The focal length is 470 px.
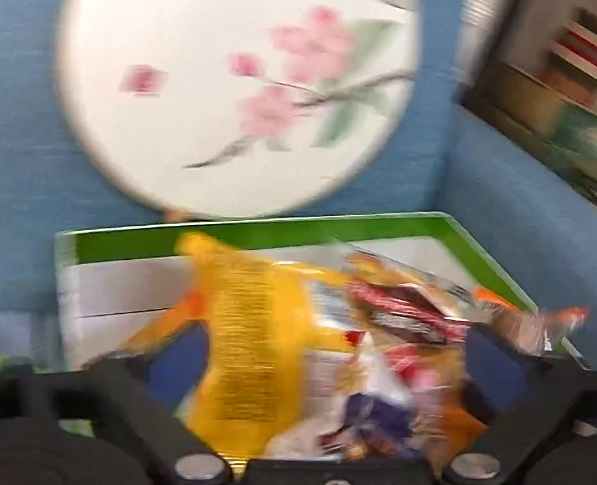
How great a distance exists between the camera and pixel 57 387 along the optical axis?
83mm

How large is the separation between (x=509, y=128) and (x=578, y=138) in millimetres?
77

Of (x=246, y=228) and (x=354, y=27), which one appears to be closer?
(x=354, y=27)

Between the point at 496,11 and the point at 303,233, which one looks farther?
the point at 496,11

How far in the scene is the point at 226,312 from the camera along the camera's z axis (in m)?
0.184

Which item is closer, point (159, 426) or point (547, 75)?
point (159, 426)

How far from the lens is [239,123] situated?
0.816 ft

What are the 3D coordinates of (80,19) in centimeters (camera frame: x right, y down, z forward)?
(-10.7, -10.4, 18.8)

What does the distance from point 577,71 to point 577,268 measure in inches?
10.98

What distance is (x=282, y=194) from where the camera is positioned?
28.3 centimetres

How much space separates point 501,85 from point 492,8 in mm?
112

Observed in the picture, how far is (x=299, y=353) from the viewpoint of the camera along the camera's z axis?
184mm

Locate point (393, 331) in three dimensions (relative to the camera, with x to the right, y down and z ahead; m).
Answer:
(0.050, 0.048, 0.244)

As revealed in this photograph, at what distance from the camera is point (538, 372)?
88mm

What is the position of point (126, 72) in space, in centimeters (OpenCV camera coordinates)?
(-8.7, -8.3, 21.1)

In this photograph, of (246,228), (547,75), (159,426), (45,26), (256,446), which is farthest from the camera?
(547,75)

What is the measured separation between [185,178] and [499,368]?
197mm

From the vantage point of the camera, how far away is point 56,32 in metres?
0.197

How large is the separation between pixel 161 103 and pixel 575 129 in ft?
1.301

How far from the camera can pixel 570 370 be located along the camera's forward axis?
85mm

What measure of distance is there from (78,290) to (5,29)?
0.474ft

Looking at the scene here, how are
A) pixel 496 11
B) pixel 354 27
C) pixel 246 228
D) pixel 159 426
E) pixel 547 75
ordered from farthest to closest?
1. pixel 547 75
2. pixel 496 11
3. pixel 246 228
4. pixel 354 27
5. pixel 159 426

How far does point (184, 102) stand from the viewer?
9.09 inches
